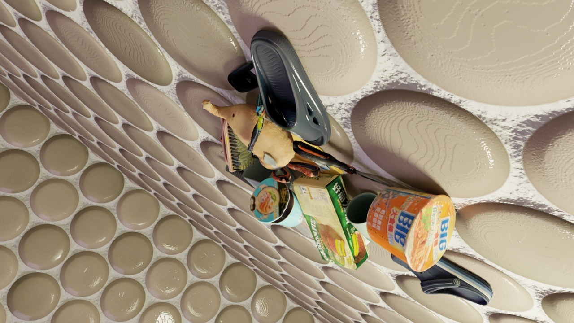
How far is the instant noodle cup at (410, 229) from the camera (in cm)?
79.5
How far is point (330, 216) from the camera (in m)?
0.958
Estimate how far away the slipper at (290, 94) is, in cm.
74.6
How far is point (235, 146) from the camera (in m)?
0.971
